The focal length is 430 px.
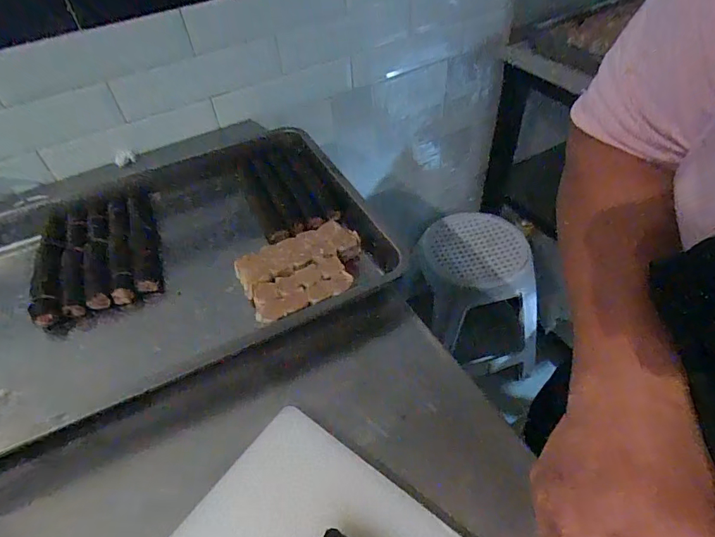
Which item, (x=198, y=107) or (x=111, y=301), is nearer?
(x=111, y=301)

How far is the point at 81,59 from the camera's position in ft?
2.236

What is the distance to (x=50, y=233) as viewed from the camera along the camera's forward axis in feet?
2.008

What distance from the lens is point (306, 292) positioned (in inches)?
19.96

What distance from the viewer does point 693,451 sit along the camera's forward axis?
0.726ft

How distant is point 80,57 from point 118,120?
0.116 meters

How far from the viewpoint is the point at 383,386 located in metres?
0.466

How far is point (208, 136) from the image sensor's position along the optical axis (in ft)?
2.850

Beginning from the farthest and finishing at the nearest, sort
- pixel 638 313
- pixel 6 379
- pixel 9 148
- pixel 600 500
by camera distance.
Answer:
pixel 9 148 → pixel 6 379 → pixel 638 313 → pixel 600 500

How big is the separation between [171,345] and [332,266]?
212 mm

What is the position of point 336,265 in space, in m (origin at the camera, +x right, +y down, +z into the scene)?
(-0.026, -0.004, 0.535)

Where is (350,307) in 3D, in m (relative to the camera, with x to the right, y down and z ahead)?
(-0.008, 0.044, 0.492)

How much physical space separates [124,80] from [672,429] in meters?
0.839

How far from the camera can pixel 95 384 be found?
0.482m

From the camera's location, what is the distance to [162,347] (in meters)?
0.511

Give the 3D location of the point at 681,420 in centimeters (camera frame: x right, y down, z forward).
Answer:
(17.1, 8.0, 22.9)

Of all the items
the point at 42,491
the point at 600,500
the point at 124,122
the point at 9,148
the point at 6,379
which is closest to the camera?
the point at 600,500

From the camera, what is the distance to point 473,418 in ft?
1.423

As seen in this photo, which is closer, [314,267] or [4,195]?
[314,267]

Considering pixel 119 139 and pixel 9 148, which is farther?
pixel 119 139

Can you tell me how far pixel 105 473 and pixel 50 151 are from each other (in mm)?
571

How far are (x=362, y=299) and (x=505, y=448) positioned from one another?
8.11 inches

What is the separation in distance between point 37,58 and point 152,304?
440mm
